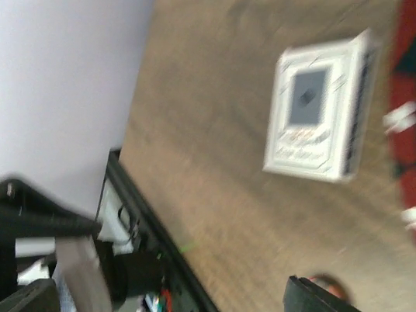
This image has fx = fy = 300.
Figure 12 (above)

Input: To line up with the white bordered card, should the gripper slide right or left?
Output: Right.
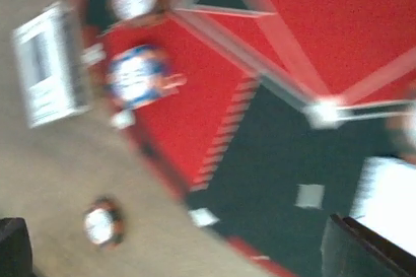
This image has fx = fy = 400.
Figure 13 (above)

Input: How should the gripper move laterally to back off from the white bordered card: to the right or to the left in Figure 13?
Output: Right.
